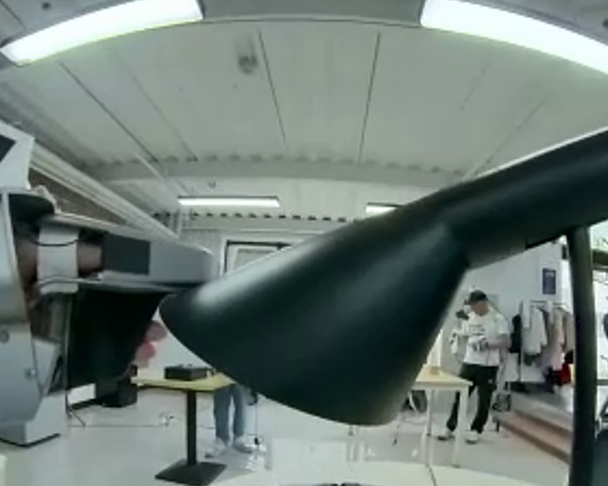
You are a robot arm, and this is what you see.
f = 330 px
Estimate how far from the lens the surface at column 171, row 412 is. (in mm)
3050

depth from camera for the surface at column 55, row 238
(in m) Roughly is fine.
0.13

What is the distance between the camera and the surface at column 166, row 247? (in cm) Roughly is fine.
17

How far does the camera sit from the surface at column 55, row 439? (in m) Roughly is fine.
2.03

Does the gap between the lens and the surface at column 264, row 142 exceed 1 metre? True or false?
True.

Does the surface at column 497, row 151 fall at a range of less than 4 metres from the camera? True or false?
True.

